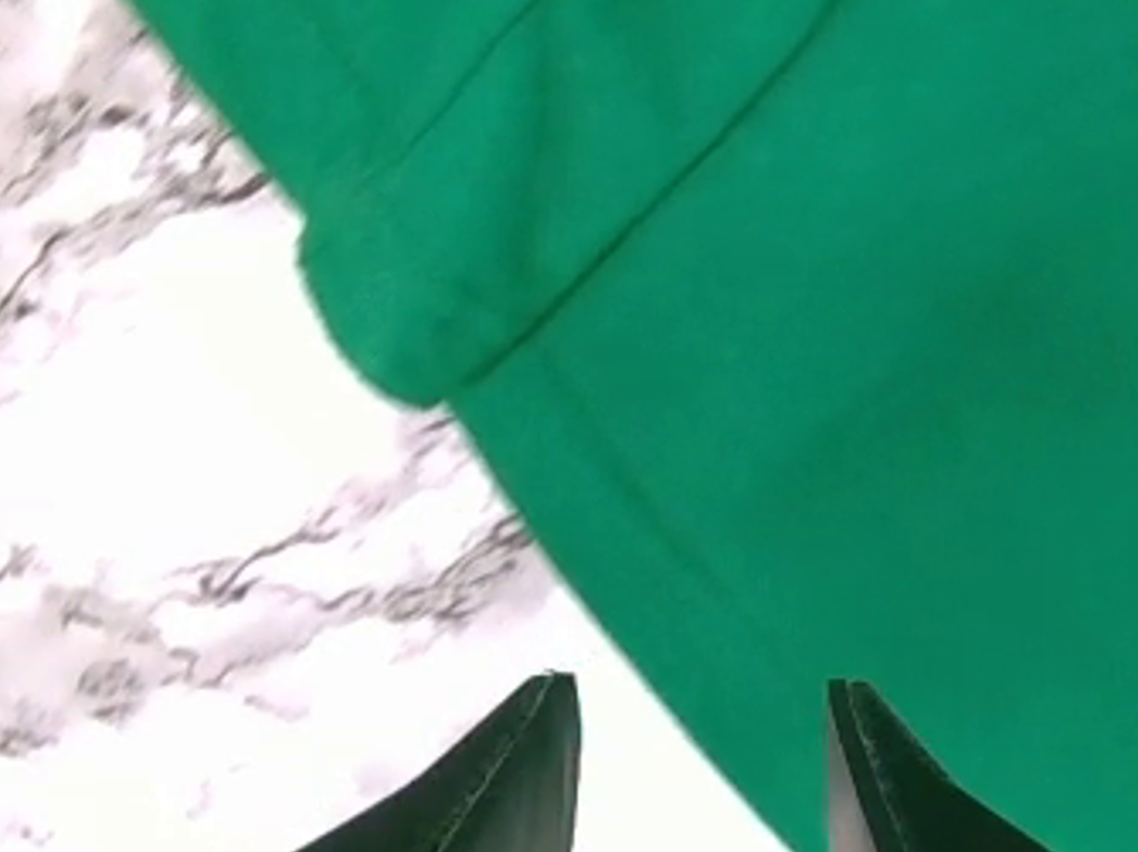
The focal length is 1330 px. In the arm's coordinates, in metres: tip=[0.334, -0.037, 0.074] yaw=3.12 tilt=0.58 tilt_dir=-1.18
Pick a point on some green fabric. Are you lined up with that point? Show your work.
Green fabric: pixel (1122, 235)
Going straight down, the gripper lands at: (810, 541)
Gap right in the picture: about 0.042 m
Gap up in the picture: about 0.047 m
Picture right, in the arm's axes = (cos(yaw), sin(yaw)) = (cos(3.12), sin(3.12)) = (-1.000, 0.022)
Picture up, in the arm's axes = (-sin(yaw), cos(yaw)) = (-0.022, -1.000)
Move = gap right * picture right + gap up * picture up = 0.042 * (-1.000, 0.022) + 0.047 * (-0.022, -1.000) = (-0.043, -0.046) m
Goal = tip + move = (0.334, -0.037) + (-0.043, -0.046) = (0.291, -0.083) m
Distance to move = sqrt((-0.043)^2 + (-0.046)^2) = 0.063 m
Lined up (within 0.02 m)? 0.063 >= 0.02, so no
